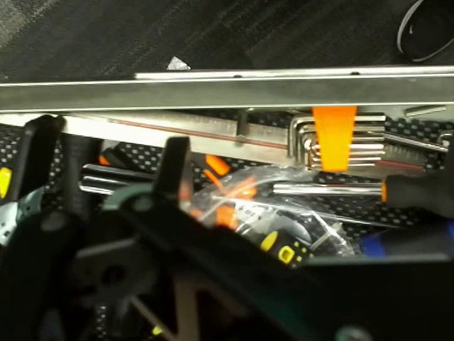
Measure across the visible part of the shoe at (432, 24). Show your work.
Physical size ≈ 11.8 cm
Edge pixels: (413, 4), (450, 43)
Apparent size = sqrt((450 - 413)^2 + (43 - 4)^2) = 54 px
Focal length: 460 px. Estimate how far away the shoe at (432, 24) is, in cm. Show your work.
Distance from the camera = focal length * physical size / apparent size = 460 * 11.8 / 54 = 100.5 cm
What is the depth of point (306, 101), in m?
0.271
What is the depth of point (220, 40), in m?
1.087
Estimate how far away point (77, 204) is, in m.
0.336
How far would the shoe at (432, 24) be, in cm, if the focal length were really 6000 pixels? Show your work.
Distance from the camera = focal length * physical size / apparent size = 6000 * 11.8 / 54 = 1311.1 cm
